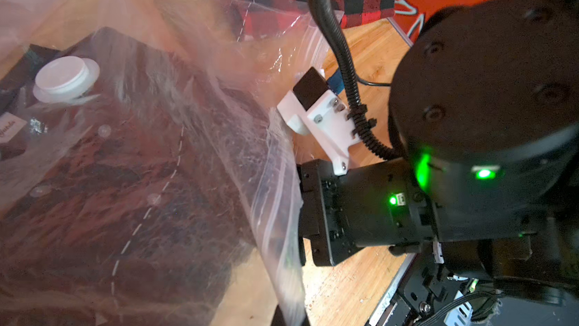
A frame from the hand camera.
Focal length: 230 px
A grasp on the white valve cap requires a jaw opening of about 3.9 cm.
